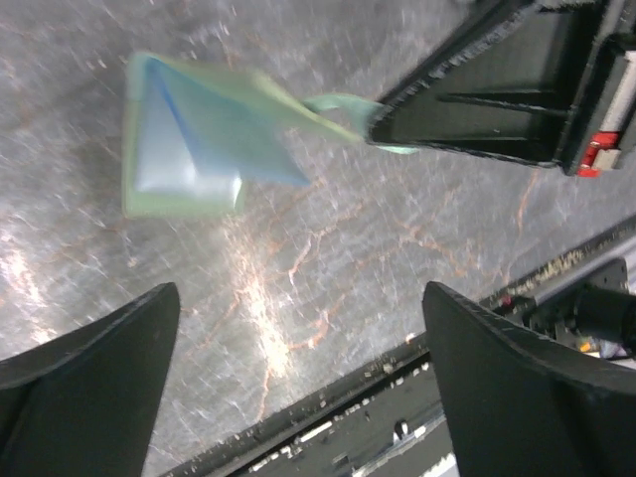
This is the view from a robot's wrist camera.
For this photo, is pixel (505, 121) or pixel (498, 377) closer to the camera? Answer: pixel (498, 377)
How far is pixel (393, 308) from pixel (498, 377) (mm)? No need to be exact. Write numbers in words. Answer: three hundred nineteen millimetres
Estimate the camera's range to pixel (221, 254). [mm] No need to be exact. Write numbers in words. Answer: three hundred twenty-six millimetres
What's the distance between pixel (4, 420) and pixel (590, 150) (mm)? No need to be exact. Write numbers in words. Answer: one hundred ninety-four millimetres
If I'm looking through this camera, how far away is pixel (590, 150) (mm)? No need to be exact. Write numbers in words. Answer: one hundred sixty-seven millimetres
